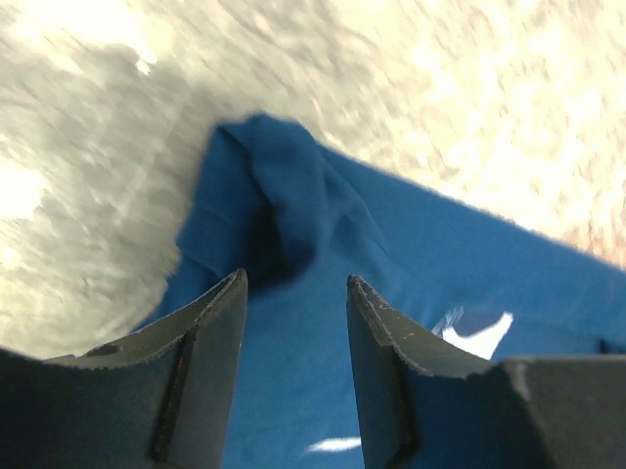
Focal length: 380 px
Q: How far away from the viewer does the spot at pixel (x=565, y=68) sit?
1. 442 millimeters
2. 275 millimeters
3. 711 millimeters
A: 2
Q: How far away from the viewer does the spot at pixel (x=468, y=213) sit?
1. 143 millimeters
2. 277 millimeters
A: 2
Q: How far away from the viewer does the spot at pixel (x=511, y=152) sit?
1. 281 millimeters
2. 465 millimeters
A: 1
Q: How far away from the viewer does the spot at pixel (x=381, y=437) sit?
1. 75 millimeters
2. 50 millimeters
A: 1
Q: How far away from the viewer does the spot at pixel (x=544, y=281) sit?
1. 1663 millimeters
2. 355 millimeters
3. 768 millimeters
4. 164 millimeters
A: 2
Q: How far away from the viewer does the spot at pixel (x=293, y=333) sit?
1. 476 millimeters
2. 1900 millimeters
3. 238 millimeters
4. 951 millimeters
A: 3
